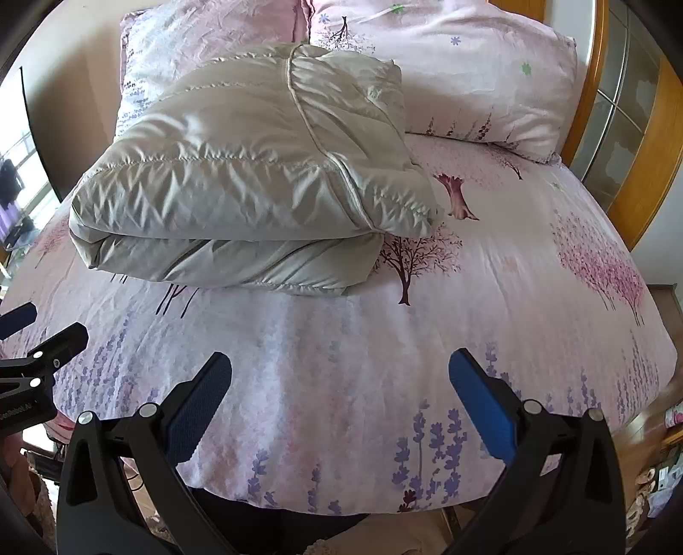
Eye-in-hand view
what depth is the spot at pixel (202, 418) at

It's 7.7 centimeters away.

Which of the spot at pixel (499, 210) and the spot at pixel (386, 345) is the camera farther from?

That's the spot at pixel (499, 210).

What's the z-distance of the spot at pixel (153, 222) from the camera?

It's roughly 11.5 centimeters from the lens.

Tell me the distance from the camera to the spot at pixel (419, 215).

About 15.0 centimeters.

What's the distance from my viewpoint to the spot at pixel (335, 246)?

17.2 centimeters.

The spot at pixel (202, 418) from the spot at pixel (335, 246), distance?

roughly 12.8 centimeters

